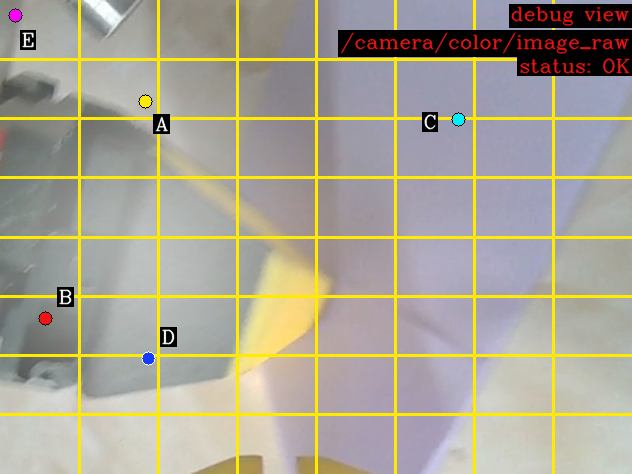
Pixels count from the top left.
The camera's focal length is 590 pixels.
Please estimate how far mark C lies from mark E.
11.2 centimetres
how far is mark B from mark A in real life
10.6 centimetres
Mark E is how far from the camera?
13.5 centimetres
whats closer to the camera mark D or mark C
mark D
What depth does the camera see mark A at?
21.6 centimetres
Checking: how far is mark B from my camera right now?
13.5 centimetres
